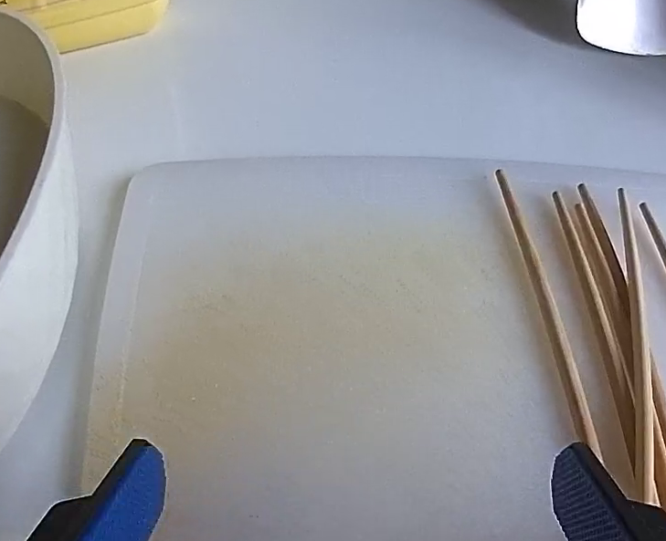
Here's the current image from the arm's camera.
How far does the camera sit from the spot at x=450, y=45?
around 0.343 metres
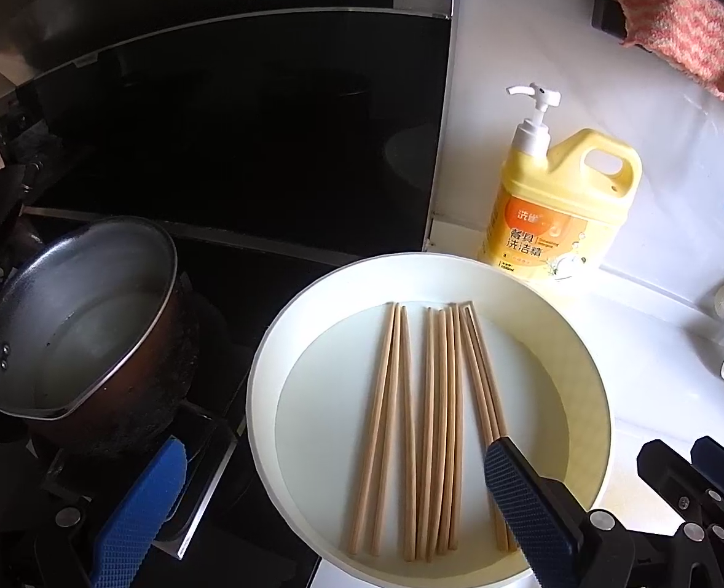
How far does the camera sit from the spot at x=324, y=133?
around 0.352 metres
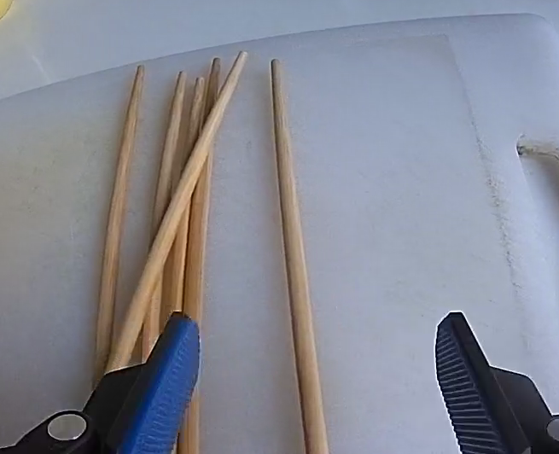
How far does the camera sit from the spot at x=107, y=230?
around 0.218 metres
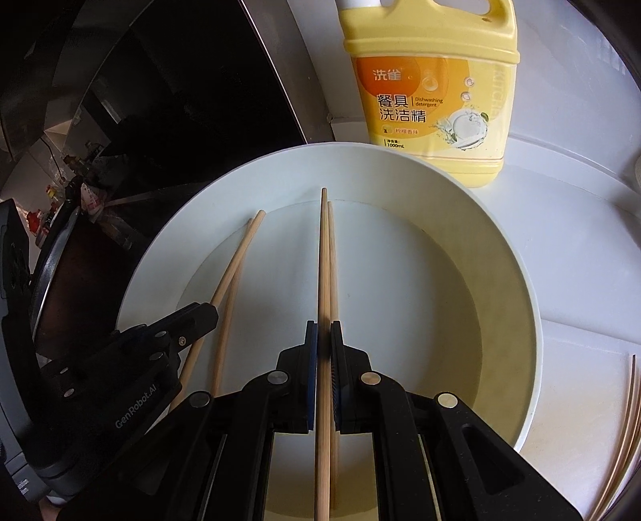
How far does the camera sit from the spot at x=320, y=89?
around 0.238 metres
